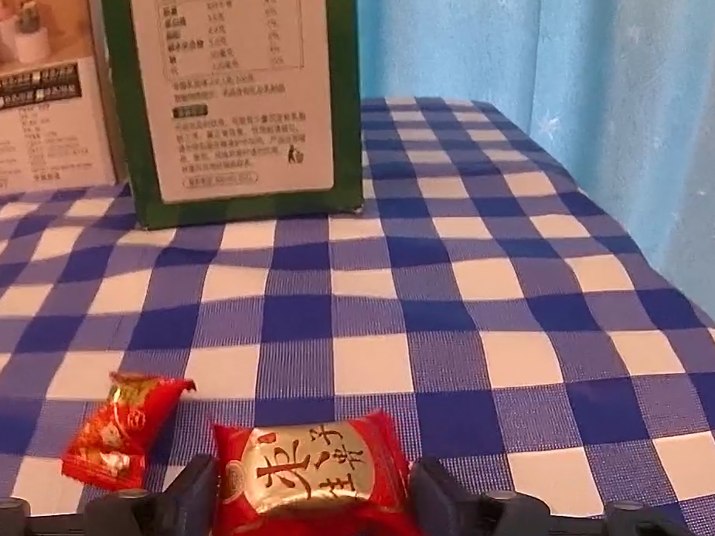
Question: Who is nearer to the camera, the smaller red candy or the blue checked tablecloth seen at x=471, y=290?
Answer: The smaller red candy

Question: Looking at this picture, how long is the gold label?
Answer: 3.2 cm

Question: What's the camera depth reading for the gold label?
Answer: 12.8 cm

